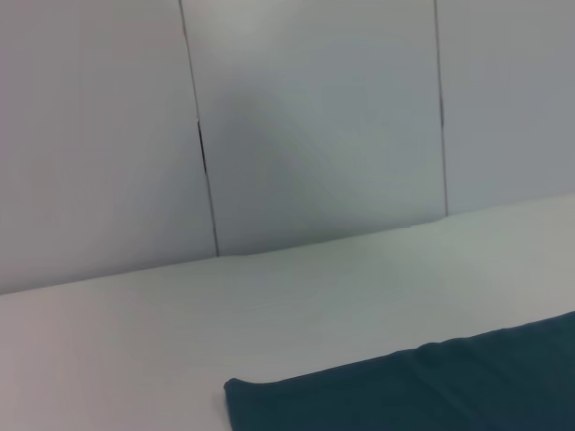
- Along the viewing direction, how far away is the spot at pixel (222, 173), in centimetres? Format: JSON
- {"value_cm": 88.6}
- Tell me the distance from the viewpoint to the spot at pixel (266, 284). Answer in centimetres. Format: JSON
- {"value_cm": 75.6}
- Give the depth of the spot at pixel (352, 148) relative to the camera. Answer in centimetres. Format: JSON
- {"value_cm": 91.9}
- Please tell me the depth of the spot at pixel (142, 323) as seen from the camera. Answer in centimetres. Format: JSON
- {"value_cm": 67.5}
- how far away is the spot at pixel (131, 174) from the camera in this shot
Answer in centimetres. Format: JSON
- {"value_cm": 85.9}
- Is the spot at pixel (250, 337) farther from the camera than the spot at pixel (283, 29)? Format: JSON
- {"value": false}
